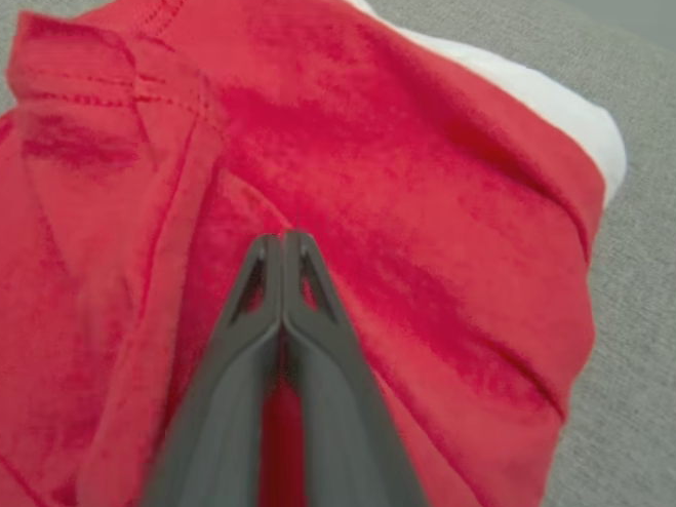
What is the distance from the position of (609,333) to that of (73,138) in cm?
15.4

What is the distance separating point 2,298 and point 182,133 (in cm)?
5.1

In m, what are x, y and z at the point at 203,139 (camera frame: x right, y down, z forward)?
(-0.029, -0.025, 0.107)

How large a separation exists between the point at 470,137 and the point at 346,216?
1.39 inches

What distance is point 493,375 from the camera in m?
0.11

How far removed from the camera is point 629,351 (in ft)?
0.52

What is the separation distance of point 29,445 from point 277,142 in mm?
83

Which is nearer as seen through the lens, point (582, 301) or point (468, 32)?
point (582, 301)

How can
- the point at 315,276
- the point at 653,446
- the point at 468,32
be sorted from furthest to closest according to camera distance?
1. the point at 468,32
2. the point at 653,446
3. the point at 315,276

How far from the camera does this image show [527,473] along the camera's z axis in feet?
0.35

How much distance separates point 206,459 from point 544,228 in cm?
9.1

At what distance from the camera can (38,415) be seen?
3.71 inches

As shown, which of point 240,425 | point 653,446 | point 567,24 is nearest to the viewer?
point 240,425

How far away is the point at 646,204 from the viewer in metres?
0.19

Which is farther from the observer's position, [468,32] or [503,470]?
[468,32]

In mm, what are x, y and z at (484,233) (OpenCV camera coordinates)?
(32, -5, 119)

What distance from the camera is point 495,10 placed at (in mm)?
247

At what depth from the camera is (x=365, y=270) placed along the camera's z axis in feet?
0.38

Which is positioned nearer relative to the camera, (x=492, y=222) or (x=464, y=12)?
(x=492, y=222)

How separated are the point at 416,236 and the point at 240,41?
0.07 metres

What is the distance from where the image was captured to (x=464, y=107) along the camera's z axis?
122 millimetres

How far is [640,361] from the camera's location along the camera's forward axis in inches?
6.22

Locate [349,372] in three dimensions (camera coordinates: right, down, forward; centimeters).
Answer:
(0.1, 1.6, 7.2)
